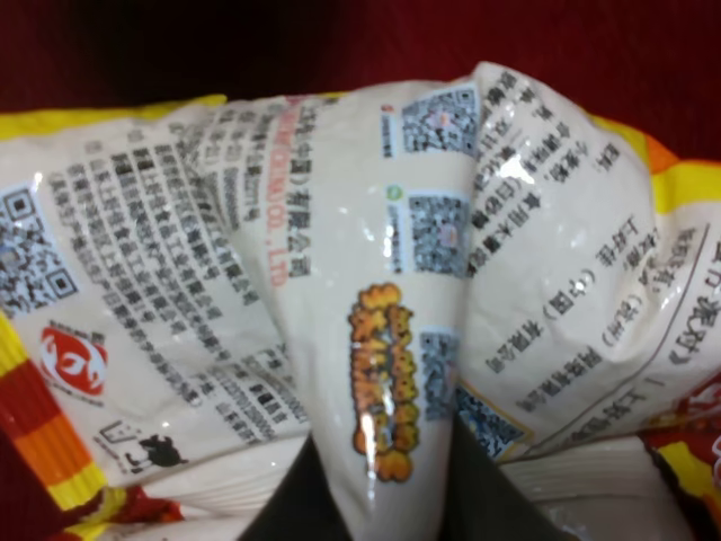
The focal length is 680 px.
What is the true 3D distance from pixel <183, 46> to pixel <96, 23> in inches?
0.8

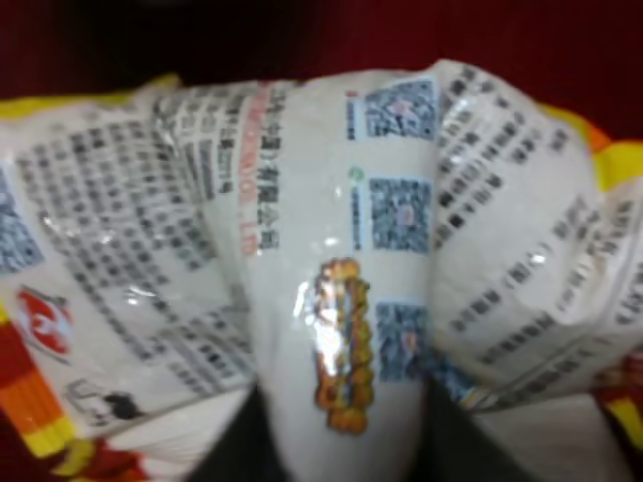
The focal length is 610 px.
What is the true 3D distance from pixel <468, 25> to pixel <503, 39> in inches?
0.3

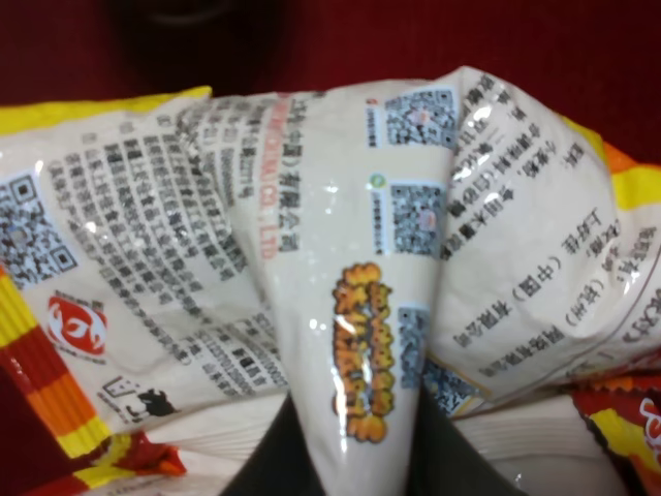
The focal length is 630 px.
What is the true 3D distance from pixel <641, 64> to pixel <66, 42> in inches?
7.8

